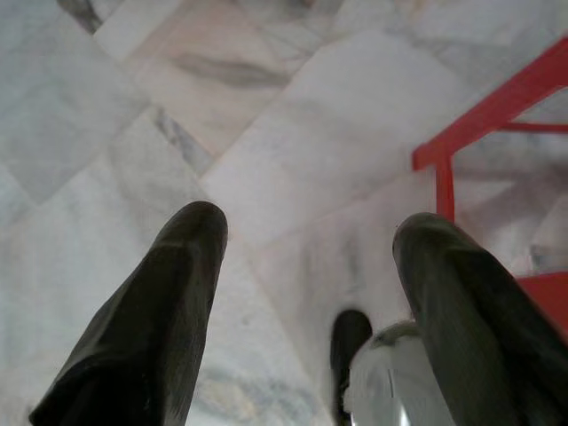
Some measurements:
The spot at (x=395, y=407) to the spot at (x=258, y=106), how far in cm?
62.0 centimetres
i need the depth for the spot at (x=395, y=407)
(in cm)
23.5 centimetres
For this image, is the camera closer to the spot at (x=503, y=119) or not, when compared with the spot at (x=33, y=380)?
yes
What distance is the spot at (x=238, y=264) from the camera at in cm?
67.0 centimetres
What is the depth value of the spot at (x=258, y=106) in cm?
73.6 centimetres
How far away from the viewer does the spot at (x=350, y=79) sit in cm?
73.4 centimetres
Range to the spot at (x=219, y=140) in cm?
72.8 centimetres
